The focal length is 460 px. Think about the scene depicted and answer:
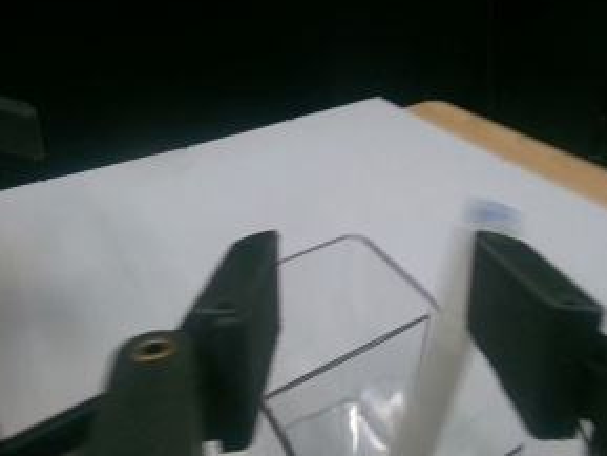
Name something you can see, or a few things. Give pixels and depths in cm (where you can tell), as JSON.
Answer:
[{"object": "stick", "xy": [433, 385]}, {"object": "box", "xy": [345, 301], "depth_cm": 18.2}]

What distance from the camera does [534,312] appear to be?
6.9cm

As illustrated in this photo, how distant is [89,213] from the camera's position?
0.382m

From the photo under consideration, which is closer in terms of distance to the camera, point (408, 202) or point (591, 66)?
point (408, 202)

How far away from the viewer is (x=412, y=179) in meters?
0.416

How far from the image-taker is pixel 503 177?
415mm

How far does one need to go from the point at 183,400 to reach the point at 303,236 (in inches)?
11.47

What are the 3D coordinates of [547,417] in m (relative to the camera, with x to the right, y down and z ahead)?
(0.038, 0.030, 0.069)

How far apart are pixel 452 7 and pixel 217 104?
32.64 inches

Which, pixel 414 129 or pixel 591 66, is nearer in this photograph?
pixel 414 129

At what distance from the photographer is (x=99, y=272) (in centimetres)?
32.0

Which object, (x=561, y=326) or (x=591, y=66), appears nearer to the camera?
(x=561, y=326)

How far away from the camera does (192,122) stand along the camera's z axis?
77.5cm

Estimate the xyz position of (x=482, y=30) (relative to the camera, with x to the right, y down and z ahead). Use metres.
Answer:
(0.565, -0.623, 1.421)

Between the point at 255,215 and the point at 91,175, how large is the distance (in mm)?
174

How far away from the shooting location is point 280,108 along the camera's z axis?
90.5 centimetres

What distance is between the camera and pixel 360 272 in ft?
0.571

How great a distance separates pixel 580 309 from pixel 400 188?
347 mm
